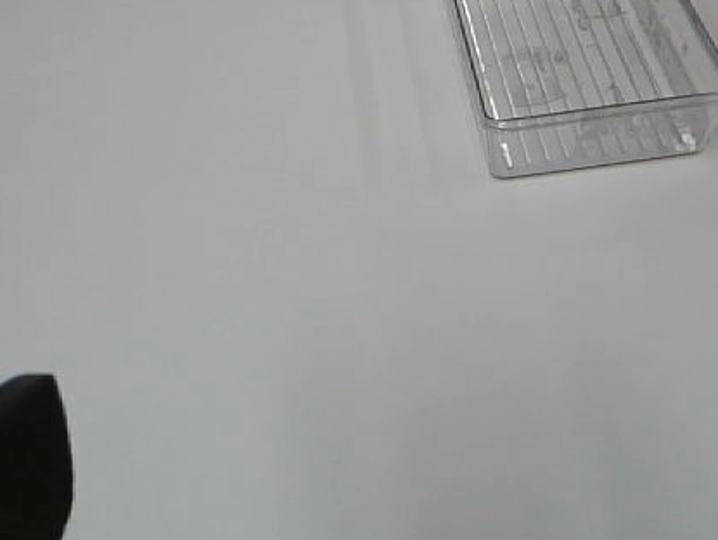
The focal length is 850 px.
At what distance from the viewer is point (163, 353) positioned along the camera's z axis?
0.422 meters

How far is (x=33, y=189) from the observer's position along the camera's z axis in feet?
1.622

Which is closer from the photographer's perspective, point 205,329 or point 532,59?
point 205,329

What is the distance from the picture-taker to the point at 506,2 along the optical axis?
0.558 metres

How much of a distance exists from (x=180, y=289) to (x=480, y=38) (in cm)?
25.1

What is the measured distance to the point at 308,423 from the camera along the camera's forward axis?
39.3 centimetres

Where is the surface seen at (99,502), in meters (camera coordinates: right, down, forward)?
(-0.110, 0.098, 0.382)

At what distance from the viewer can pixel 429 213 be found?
458 mm

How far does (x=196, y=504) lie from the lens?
377mm

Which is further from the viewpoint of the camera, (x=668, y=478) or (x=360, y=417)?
(x=360, y=417)

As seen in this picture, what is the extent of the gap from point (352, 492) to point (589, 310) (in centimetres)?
14.2

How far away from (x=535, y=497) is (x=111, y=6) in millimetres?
434

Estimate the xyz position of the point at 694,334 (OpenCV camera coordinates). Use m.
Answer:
(0.158, 0.031, 0.400)

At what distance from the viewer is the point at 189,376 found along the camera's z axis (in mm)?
413

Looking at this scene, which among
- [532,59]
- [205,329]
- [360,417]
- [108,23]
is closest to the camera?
[360,417]

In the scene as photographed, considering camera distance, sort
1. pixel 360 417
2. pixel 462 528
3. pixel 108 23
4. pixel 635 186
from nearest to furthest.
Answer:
pixel 462 528, pixel 360 417, pixel 635 186, pixel 108 23

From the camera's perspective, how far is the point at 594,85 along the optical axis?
504mm

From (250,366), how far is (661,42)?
12.21 inches

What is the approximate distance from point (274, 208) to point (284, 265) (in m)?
0.040

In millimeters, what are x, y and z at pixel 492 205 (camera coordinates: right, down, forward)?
(72, -35, 457)

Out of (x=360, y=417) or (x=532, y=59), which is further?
(x=532, y=59)

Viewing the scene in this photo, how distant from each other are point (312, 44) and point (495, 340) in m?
0.248

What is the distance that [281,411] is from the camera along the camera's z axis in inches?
15.69
